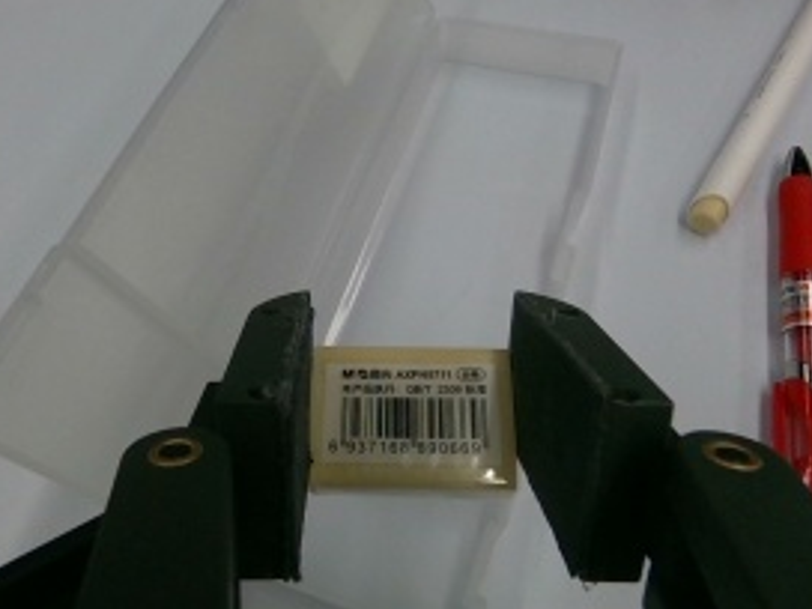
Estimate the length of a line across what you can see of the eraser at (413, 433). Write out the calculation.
True size ≈ 2.0 cm
Endpoints: (413, 347), (413, 488)
Size in pixels = 488 - 347 = 141 px
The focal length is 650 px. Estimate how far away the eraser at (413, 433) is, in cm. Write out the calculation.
Distance = focal length * true size / size in pixels = 650 * 2.0 / 141 = 9.2 cm
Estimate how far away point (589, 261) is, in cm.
21.5
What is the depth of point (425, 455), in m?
0.087
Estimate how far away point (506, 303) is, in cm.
21.1
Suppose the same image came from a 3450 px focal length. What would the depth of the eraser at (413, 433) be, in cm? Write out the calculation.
Distance = focal length * true size / size in pixels = 3450 * 2.0 / 141 = 48.9 cm
